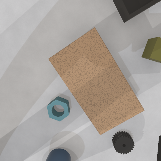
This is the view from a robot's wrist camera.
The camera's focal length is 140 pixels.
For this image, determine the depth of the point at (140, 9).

21.9 cm

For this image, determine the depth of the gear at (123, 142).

26.9 cm

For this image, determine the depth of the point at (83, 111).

27.8 cm

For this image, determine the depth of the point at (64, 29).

24.8 cm

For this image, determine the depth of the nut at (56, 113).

26.9 cm

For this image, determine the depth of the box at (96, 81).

20.8 cm

